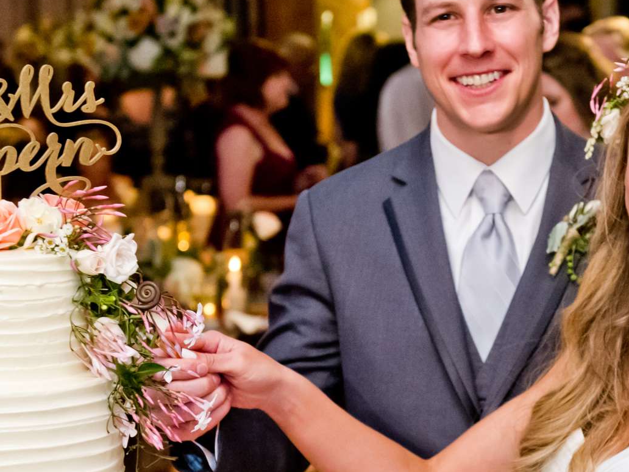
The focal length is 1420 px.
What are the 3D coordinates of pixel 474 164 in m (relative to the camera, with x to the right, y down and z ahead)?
(0.30, -0.13, 2.63)

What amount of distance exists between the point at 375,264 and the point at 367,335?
131 millimetres

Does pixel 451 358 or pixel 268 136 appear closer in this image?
pixel 451 358

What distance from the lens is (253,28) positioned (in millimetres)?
9353

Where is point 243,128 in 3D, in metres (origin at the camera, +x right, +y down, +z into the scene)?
(-0.31, -0.47, 6.30)

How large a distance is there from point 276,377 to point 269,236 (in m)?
3.42

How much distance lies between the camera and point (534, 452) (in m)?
2.25

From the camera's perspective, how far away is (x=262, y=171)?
6314 mm

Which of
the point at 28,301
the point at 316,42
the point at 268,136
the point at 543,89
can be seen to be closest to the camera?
the point at 28,301

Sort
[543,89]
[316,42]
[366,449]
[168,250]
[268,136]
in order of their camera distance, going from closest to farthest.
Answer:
1. [366,449]
2. [543,89]
3. [168,250]
4. [268,136]
5. [316,42]

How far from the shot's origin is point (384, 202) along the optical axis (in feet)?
8.66

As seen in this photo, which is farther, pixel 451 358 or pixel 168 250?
pixel 168 250

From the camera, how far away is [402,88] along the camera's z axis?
5.69 metres

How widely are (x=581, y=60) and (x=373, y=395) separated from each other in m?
1.95

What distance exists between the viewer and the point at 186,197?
5609 mm

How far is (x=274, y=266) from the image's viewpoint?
6.36 meters

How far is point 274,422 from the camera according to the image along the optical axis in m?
2.48

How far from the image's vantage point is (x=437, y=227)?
2.59 metres

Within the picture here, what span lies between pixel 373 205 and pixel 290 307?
25 cm

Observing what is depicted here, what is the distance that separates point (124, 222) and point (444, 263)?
12.2ft

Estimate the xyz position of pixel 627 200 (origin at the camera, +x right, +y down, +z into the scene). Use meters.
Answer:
(0.49, -0.06, 2.21)

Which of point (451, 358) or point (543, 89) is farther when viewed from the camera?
point (543, 89)

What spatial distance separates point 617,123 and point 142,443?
0.92 m
